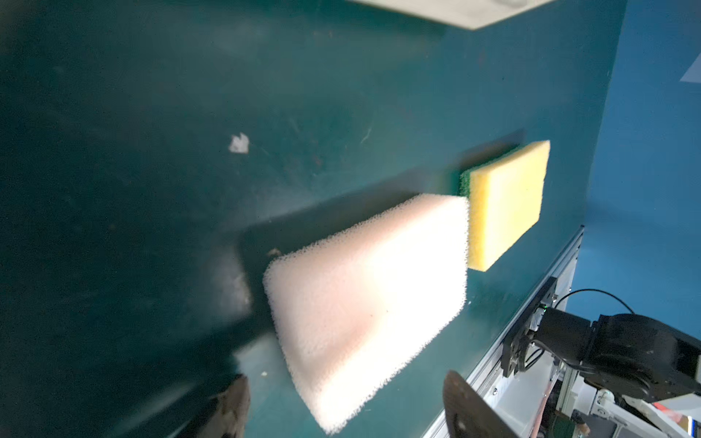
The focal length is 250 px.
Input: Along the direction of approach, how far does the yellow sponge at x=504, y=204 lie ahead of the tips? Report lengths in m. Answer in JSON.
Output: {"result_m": 0.105}
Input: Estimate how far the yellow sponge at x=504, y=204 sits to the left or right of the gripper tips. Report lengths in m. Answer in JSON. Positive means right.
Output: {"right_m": 0.114}
